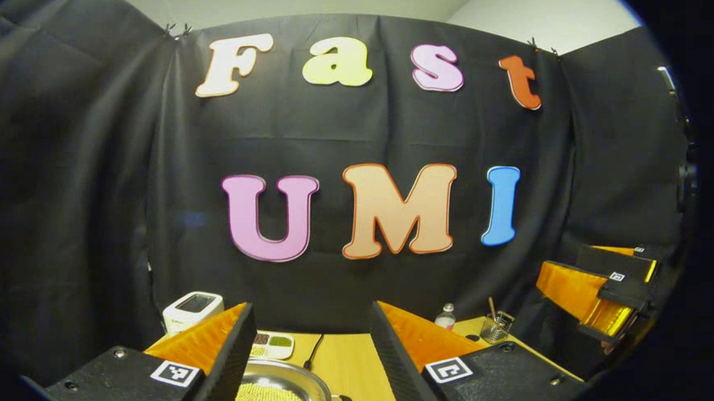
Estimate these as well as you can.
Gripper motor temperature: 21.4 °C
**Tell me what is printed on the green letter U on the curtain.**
The U is purple, not green, and has nothing printed on it.

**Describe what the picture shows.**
A fisheye view shows a gripper with orange fingers over a wooden table holding a metal pan and other items, in front of a dark curtain with large colourful letters.

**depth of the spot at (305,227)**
~736 mm

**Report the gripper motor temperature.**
The gripper motor temperature is 21.4 °C.

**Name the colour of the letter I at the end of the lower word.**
The letter I is blue.

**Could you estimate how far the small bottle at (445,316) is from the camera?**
~630 mm

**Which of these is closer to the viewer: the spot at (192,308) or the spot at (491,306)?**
the spot at (192,308)

